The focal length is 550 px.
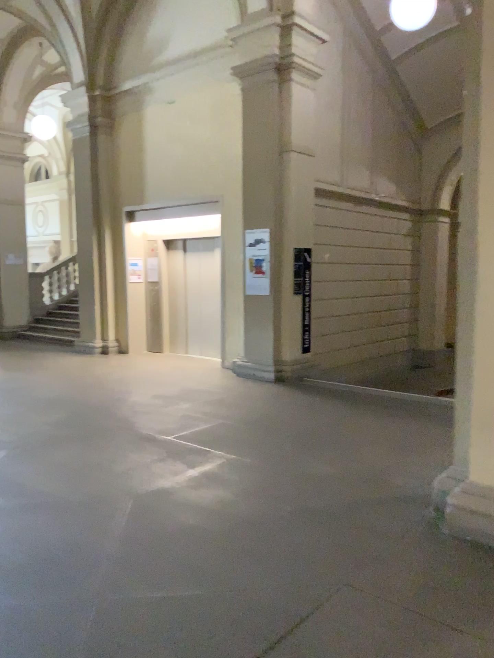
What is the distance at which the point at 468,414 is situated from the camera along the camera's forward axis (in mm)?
3174

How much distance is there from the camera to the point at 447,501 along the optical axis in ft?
10.2

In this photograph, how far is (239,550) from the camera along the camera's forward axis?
2879 millimetres

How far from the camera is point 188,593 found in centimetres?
250

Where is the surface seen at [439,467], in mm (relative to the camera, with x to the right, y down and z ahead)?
(1430, 1049, 4082)

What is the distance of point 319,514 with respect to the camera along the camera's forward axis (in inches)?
130

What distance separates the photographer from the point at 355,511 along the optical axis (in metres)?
3.33

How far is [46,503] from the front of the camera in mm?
3477

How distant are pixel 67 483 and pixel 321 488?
1761mm

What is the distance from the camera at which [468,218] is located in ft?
10.2

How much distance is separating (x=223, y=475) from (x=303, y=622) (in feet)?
5.57

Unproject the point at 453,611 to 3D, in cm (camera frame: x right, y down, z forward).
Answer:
(88, 122, 234)

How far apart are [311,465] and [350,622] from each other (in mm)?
1860

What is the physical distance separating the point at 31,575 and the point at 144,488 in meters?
1.13

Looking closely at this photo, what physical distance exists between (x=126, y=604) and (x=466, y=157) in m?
2.95

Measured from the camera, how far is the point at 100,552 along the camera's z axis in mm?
2855

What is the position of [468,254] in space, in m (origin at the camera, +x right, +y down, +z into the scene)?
(1.24, -0.41, 3.09)
